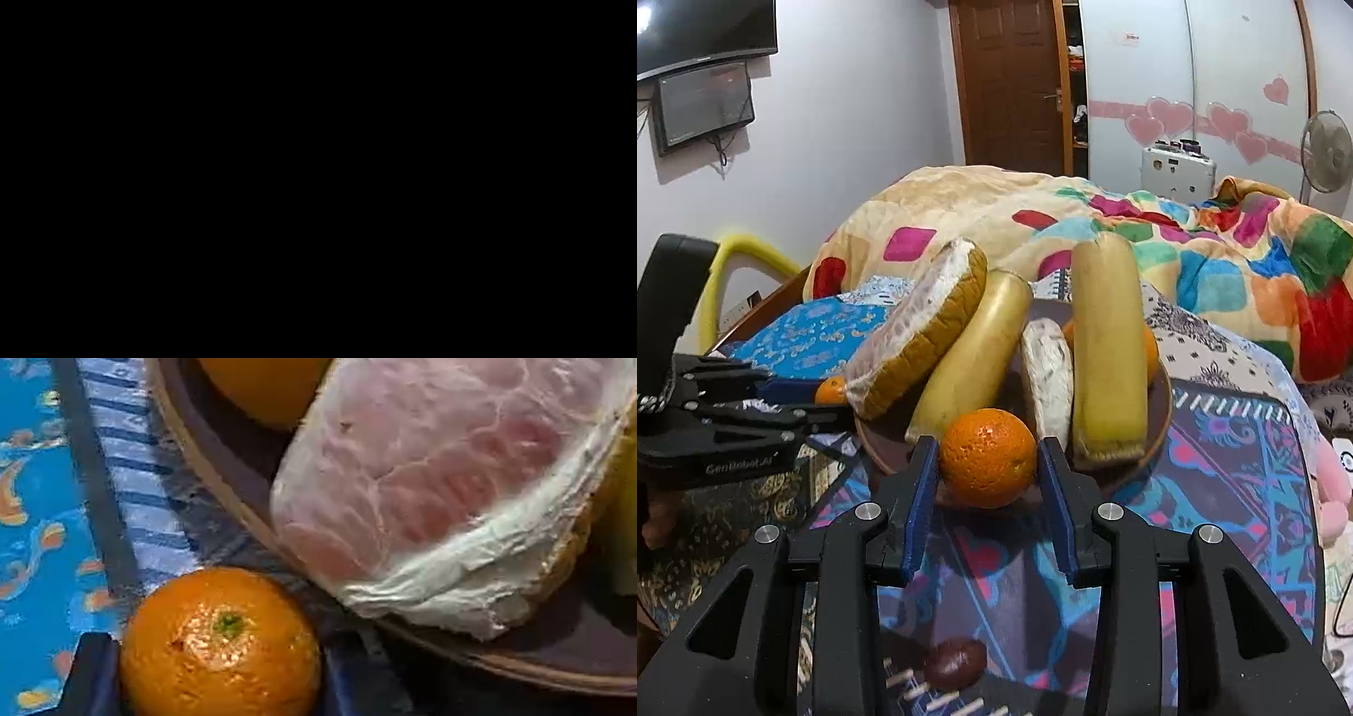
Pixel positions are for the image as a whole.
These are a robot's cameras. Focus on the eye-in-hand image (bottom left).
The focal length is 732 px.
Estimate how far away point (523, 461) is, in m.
0.100
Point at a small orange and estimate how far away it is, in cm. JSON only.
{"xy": [219, 691], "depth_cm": 10.4}
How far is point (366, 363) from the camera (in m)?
0.108
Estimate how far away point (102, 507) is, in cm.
15.4
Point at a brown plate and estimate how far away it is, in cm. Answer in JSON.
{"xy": [492, 657], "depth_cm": 10.8}
